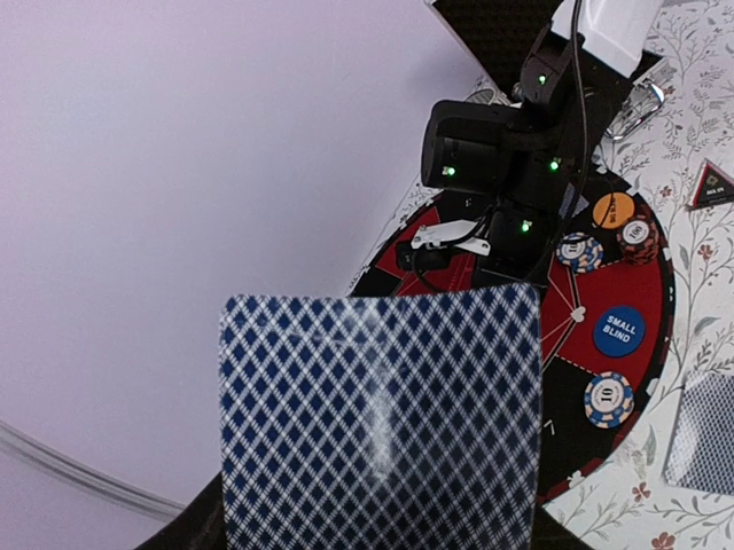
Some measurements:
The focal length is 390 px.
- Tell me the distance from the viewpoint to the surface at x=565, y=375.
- From the viewpoint of this photo, the surface at x=565, y=375 is 30.9 centimetres away.
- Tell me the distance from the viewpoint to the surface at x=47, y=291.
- From the viewpoint of this photo, the surface at x=47, y=291 is 43.1 centimetres away.
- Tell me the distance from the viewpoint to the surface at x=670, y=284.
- From the viewpoint of this photo, the surface at x=670, y=284 is 27.2 centimetres away.
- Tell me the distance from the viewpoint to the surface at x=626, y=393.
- From the viewpoint of this photo, the surface at x=626, y=393 is 24.4 centimetres away.
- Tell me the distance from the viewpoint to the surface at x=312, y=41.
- From the viewpoint of this photo, the surface at x=312, y=41 is 58.5 centimetres away.
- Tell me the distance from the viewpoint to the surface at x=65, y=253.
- From the viewpoint of this photo, the surface at x=65, y=253 is 44.2 centimetres away.
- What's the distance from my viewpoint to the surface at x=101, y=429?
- The camera sees the surface at x=101, y=429 at a depth of 48.1 centimetres.
